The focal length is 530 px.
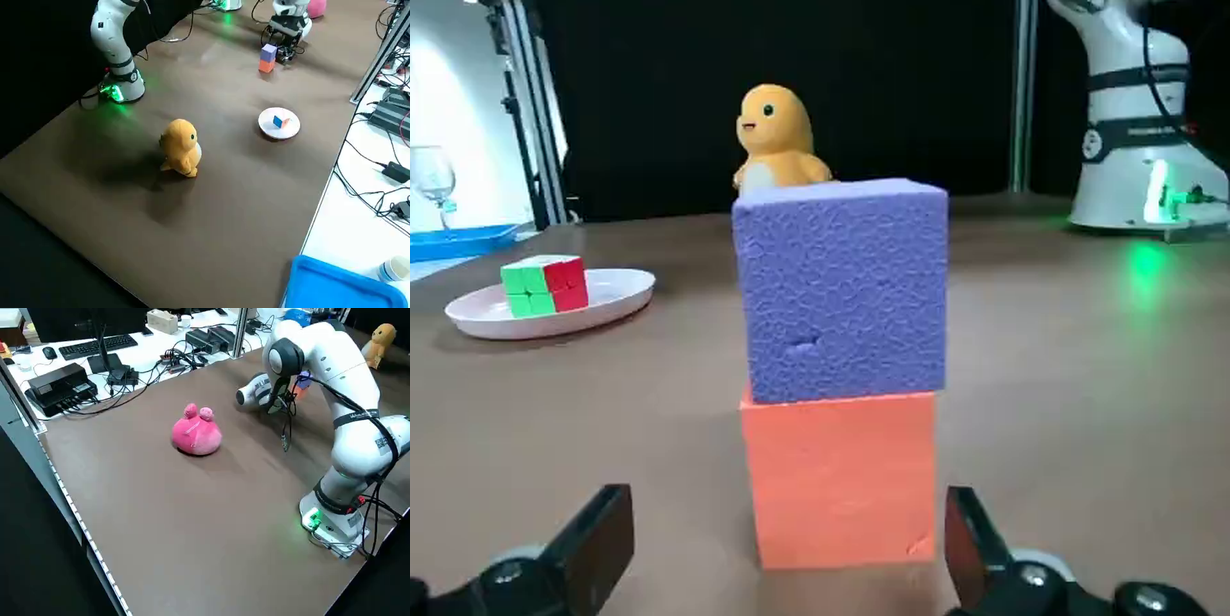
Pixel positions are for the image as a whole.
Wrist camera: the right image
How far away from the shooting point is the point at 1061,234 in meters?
0.76

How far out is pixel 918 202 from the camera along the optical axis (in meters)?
0.15

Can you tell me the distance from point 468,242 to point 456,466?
0.87 metres

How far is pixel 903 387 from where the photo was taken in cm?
16.3

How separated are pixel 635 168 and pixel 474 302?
0.85m

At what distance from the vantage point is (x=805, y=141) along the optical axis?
2.819 feet

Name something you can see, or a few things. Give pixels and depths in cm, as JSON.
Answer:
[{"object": "purple block", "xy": [840, 288], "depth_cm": 15.2}, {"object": "orange block", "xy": [839, 478], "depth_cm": 17.0}]

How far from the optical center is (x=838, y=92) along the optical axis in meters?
1.29

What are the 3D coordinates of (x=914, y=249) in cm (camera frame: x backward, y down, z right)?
(-15.0, -1.6, 2.6)

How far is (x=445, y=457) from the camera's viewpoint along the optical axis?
0.872 feet

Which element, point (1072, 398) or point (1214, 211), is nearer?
point (1072, 398)

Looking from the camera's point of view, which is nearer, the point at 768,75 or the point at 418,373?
the point at 418,373

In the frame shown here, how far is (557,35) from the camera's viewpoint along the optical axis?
1179 millimetres

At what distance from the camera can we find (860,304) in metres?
0.15

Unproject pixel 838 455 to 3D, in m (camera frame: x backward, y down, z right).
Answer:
(-0.167, 0.047, 0.006)

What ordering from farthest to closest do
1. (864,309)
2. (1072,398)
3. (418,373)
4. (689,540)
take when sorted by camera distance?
1. (418,373)
2. (1072,398)
3. (689,540)
4. (864,309)

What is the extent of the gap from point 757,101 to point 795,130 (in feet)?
0.23

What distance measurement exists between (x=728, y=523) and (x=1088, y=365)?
0.789 ft
